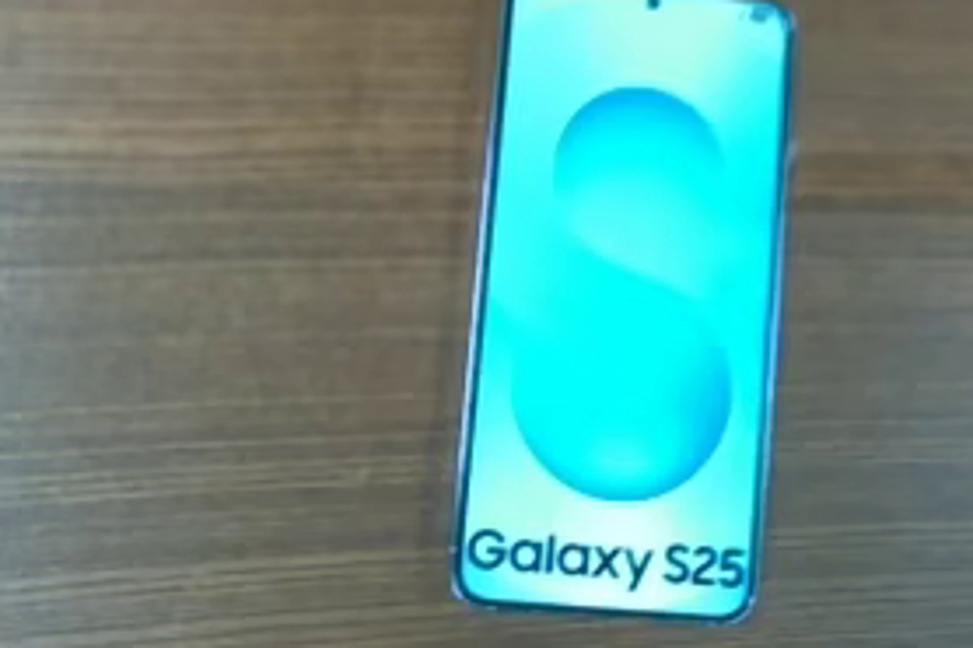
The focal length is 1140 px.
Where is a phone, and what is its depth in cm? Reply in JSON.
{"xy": [635, 159], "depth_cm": 26.3}
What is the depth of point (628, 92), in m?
0.264
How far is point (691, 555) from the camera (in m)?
0.256
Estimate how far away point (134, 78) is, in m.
0.252
